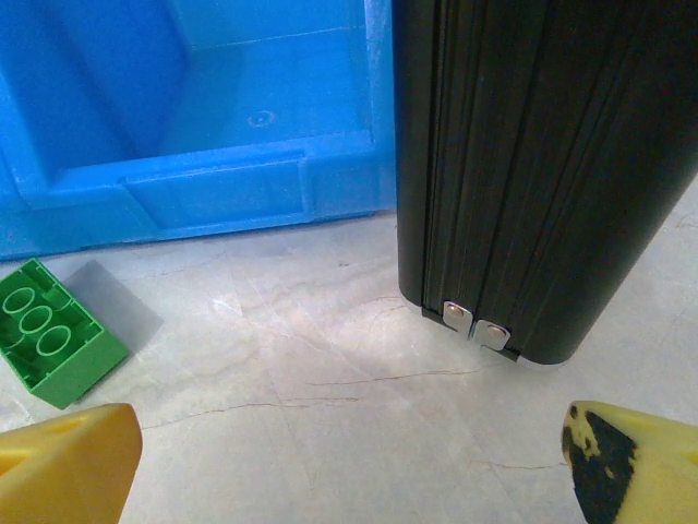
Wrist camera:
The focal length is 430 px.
How much distance lies between the bin seen at 219,132 and the tall black post seen at 545,164, point to point? (Unit: centimeters) Number only.
Answer:
23
What's the depth to the bin seen at 219,132? (Unit: centimeters) Number only.
Answer:
27
how far is it the green brick seen at 49,332 to point 324,193
(Unit: centimeters) Number only.
Answer:
12
So how far away from us is point 324,193 in this picture? (Unit: centimeters) Number only.
Answer:
19
